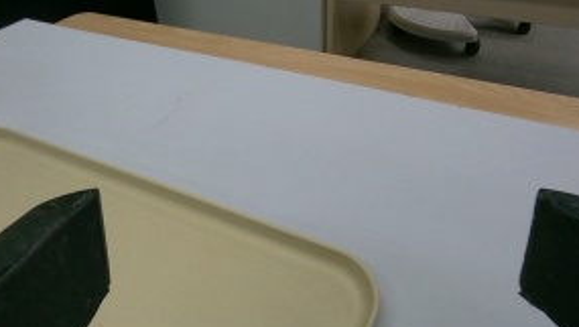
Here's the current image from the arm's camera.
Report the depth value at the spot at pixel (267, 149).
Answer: Its depth is about 36.4 cm.
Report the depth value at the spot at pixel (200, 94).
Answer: Its depth is about 43.7 cm.
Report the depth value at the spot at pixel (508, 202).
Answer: Its depth is about 30.9 cm.
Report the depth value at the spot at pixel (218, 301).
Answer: Its depth is about 24.8 cm.
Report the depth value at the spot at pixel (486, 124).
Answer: Its depth is about 38.4 cm.
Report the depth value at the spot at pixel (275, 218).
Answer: Its depth is about 30.1 cm.
